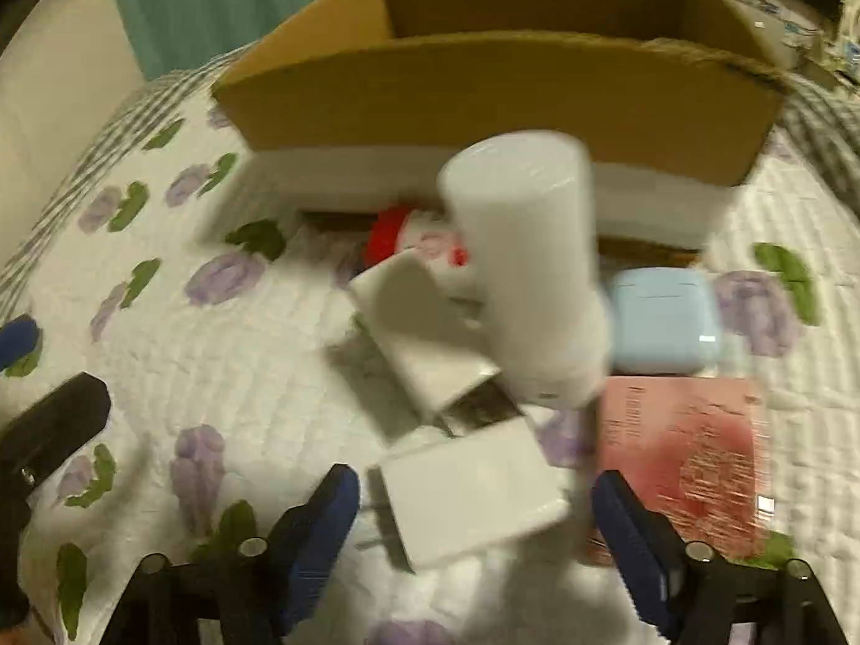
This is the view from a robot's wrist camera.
Q: Which of the small white charger located at column 472, row 494 or the white block located at column 420, row 332 survives longer if the picture is cropped upward from its bottom?
A: The white block
Q: A scan reads the image's pixels row by row starting from the bottom. Which does it reach first, the small white charger located at column 472, row 494 or the white cylinder located at column 526, row 263?
A: The small white charger
Q: What sign is the pink box located at column 689, row 456's horizontal offset from centre if leftward counts as positive, negative or positive?
A: Negative
Q: Should the camera pan left to bring the pink box located at column 689, row 456 to the centre of the shot?
A: No
